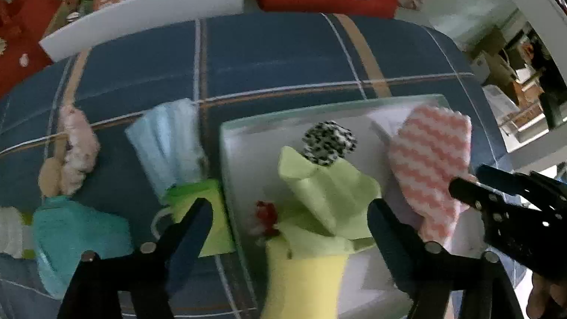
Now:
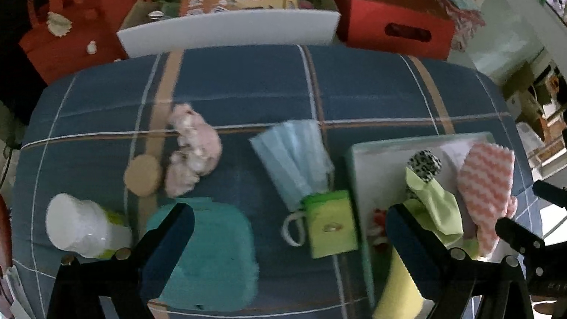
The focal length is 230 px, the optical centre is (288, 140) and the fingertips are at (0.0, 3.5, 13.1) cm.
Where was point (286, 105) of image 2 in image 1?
[168, 88]
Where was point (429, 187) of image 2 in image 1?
[327, 171]
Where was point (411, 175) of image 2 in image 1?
[291, 157]
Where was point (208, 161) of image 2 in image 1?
[87, 158]
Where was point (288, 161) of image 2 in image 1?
[154, 150]
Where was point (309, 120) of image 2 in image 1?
[180, 100]
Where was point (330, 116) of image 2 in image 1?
[214, 92]
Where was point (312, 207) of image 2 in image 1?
[175, 202]
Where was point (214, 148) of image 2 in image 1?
[90, 144]
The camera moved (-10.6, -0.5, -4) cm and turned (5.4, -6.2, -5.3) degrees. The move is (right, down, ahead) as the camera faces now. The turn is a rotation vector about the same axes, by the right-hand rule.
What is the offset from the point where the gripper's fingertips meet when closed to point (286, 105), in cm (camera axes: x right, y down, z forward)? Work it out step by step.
In image 1: (168, 88)
Lens distortion: too large to triangulate
Depth: about 29.5 cm
Right of the camera = (x - centre x) * depth / focal length = (286 - 288) * 29.5 / 230 = -0.3 cm
Down from the camera = (y - centre y) * depth / focal length = (105 - 140) * 29.5 / 230 = -4.5 cm
From the fingertips = (right, down, depth) - fingertips = (-0.3, -4.5, 29.5) - (0.0, 3.5, 13.1) = (-0.3, -8.0, 16.4) cm
Between the fingers? no
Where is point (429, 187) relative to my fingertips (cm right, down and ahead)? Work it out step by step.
In image 1: (327, 171)
Lens distortion: too large to triangulate
Depth: about 19.9 cm
Right of the camera: about 14.4 cm
Down from the camera: about 4.7 cm
From the fingertips = (right, down, depth) - fingertips = (14.4, 4.7, 19.9) - (0.0, 3.5, 13.1) = (14.4, 1.2, 6.8) cm
Between the fingers? no
